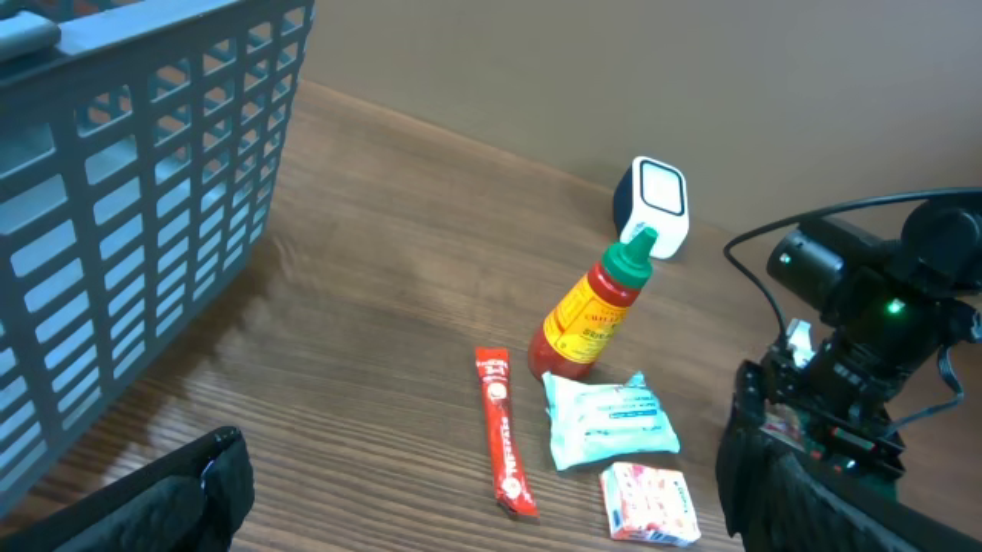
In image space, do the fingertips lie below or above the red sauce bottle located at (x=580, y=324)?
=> below
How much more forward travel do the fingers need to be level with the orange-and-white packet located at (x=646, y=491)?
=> 21.8 cm
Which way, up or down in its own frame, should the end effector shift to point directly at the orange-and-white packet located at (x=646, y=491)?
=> down
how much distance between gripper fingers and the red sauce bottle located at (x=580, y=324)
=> 34.4 cm
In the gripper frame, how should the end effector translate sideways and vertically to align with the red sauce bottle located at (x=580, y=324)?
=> right by 7.7 cm and down by 15.4 cm
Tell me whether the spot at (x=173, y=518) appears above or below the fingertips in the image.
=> below
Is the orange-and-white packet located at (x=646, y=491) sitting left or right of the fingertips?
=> right
